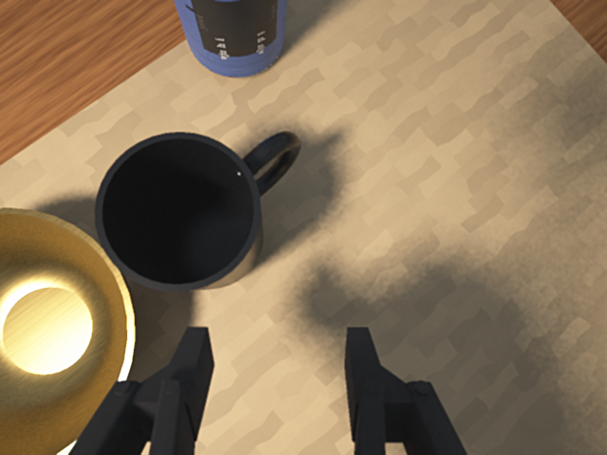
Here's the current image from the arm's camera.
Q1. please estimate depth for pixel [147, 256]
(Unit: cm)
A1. 21.3 cm

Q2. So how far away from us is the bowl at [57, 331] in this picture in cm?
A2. 24.2 cm

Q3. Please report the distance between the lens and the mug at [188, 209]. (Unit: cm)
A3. 25.9 cm

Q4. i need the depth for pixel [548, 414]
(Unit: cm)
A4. 26.5 cm

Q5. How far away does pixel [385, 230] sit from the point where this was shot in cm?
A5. 27.2 cm

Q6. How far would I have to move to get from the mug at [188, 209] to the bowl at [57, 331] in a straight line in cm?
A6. 10.5 cm

